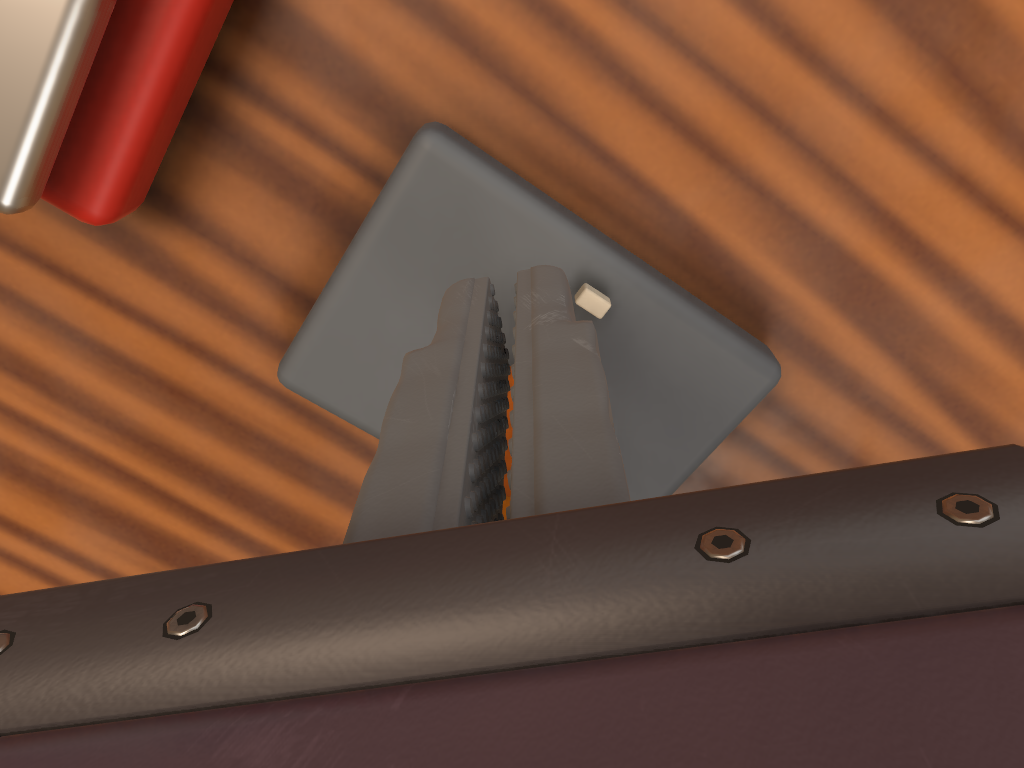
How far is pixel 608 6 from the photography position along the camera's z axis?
21.8 cm

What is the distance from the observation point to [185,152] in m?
0.24

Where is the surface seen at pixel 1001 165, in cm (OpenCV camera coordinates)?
(15.1, -6.7, 23.7)

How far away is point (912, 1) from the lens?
21.6 centimetres

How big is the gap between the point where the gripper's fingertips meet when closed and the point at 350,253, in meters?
0.07

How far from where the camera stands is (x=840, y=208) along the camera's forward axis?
0.24 metres

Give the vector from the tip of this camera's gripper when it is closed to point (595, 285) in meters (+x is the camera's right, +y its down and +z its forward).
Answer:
(0.025, -0.014, 0.049)

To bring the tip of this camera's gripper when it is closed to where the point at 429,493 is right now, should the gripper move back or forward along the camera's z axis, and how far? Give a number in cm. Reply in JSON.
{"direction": "back", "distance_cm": 8.2}

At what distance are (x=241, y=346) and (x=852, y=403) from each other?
0.719 feet

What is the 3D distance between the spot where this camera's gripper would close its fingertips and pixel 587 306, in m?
0.05

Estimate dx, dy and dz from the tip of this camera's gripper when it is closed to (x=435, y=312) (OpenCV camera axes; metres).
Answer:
(-0.024, -0.007, 0.054)

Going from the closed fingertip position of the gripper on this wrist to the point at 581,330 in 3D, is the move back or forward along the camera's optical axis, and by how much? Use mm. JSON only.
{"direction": "back", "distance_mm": 45}

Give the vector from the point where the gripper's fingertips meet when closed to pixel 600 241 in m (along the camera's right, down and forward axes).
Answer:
(0.027, -0.028, 0.048)

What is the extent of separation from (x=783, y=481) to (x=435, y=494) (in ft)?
0.15

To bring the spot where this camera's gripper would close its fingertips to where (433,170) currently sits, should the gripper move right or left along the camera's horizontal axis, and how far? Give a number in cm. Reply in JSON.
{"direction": "left", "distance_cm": 2.3}

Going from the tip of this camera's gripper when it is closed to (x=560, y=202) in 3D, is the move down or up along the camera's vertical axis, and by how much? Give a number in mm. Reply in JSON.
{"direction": "up", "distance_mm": 42}

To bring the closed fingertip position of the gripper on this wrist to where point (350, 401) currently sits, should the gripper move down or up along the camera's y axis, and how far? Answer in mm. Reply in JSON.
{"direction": "down", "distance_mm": 21}

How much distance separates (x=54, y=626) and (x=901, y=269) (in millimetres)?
255

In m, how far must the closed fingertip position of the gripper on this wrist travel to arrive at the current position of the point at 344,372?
0.09

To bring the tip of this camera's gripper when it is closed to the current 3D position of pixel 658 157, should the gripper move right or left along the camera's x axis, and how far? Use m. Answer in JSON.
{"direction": "right", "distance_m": 0.045}
